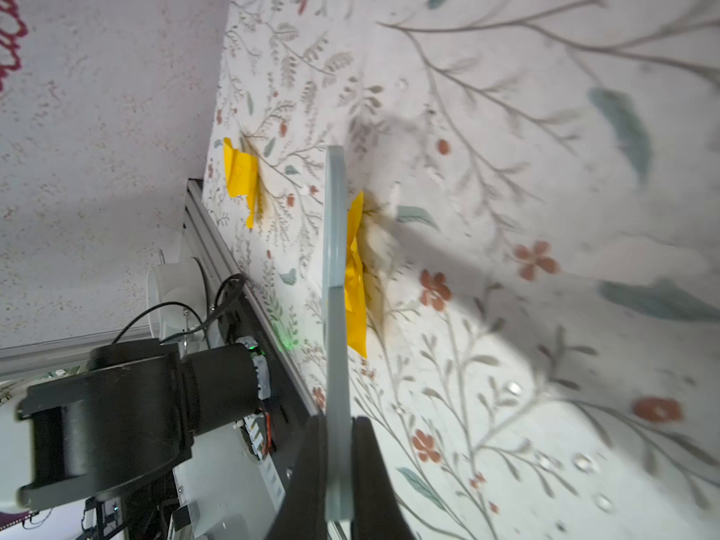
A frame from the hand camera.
I'd like the distance from the camera to the spot at pixel (218, 156). (in cm)
35.2 centimetres

How far off is the spot at pixel (349, 453) from whoever took this picture in cm?
8.1 centimetres

From this vantage point, how far off is the spot at pixel (398, 206) in cm?
16.6 centimetres

Of the spot at pixel (105, 40) and the spot at pixel (649, 467), which sits deeper in the scene?
The spot at pixel (105, 40)

